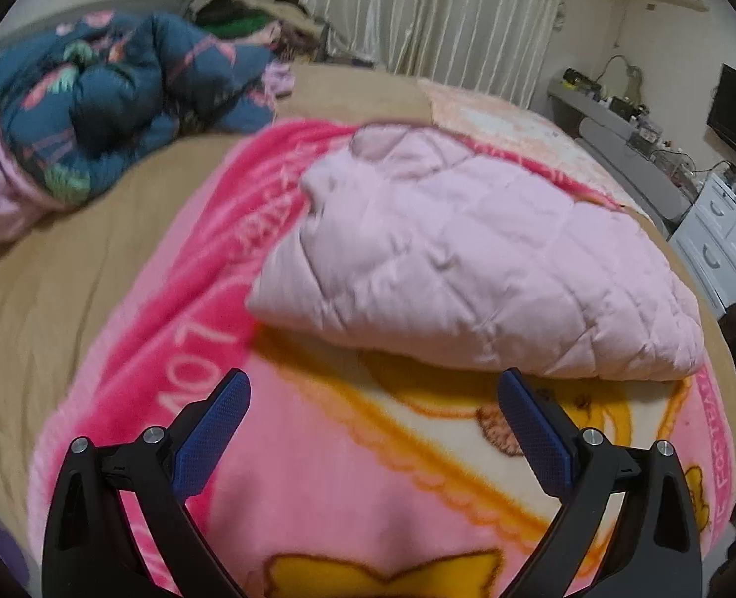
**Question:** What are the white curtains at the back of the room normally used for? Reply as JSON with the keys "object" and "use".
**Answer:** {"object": "white curtains", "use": "covering a window to block light and give privacy"}

**Question:** Who's farther from the camera here, pixel column 197, row 124 or pixel column 466, row 530?
**Answer:** pixel column 197, row 124

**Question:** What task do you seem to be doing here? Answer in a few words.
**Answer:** Folding a quilted pink item

**Question:** Which would the camera see as farther away: pixel column 542, row 473 or the pink cartoon blanket @ column 352, row 493?
**Answer:** pink cartoon blanket @ column 352, row 493

**Question:** Does the folded light-pink quilted garment @ column 471, row 271 sit beyond the 0.078 meters mark from the camera? True or false?
**Answer:** true

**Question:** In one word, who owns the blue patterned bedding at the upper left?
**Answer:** Unknown

